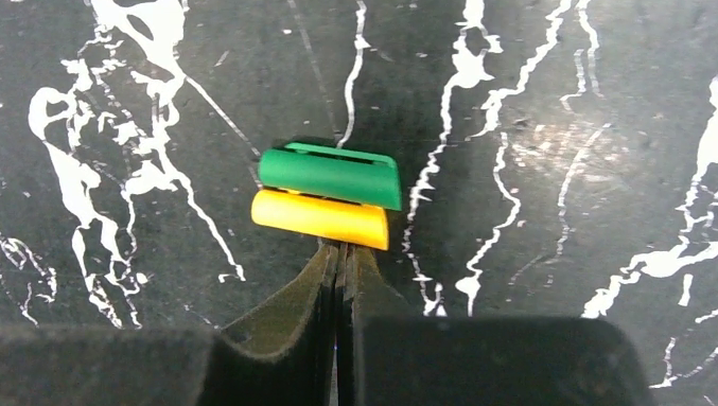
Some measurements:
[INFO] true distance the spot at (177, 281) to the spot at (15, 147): 73 mm
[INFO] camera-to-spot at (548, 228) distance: 134 mm
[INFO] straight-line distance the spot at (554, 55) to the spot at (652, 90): 26 mm
